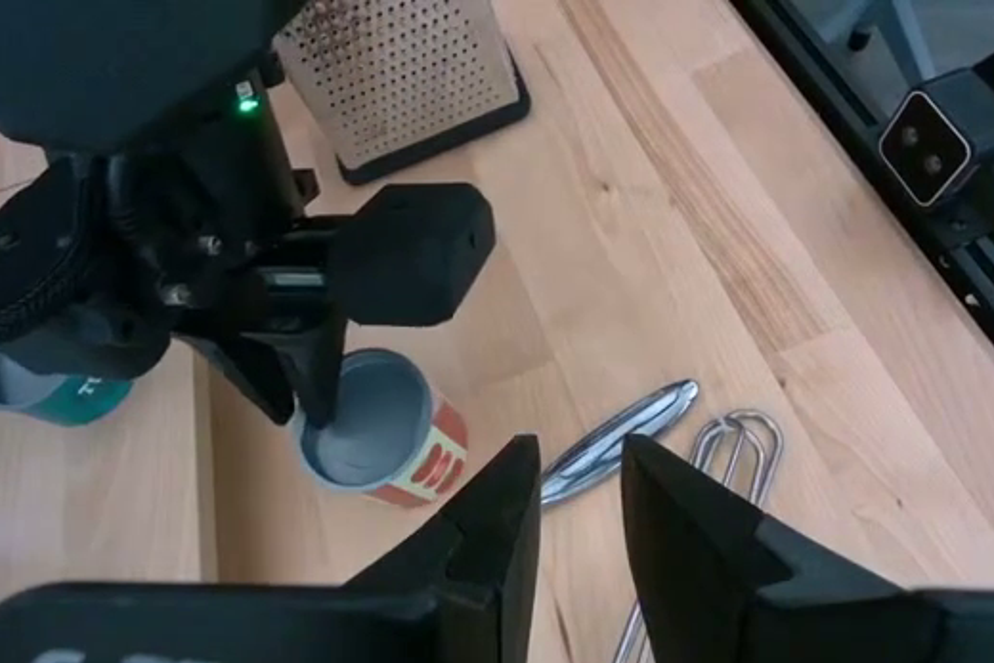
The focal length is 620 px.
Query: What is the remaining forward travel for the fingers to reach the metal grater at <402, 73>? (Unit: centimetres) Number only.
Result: 27.3
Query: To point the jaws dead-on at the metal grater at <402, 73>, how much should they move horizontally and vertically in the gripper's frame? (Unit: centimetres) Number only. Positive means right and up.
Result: (-7.6, 8.3)
